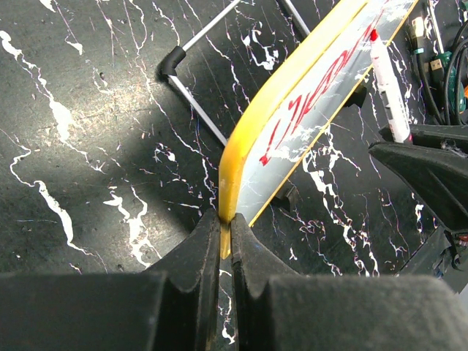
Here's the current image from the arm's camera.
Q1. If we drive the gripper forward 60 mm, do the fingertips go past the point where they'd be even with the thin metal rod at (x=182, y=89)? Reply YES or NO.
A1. NO

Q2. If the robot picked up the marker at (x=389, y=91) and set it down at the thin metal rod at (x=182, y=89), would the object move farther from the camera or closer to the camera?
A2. Farther

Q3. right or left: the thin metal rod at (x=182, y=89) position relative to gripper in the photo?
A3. Left

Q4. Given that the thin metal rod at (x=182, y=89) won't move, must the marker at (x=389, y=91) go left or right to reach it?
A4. Left

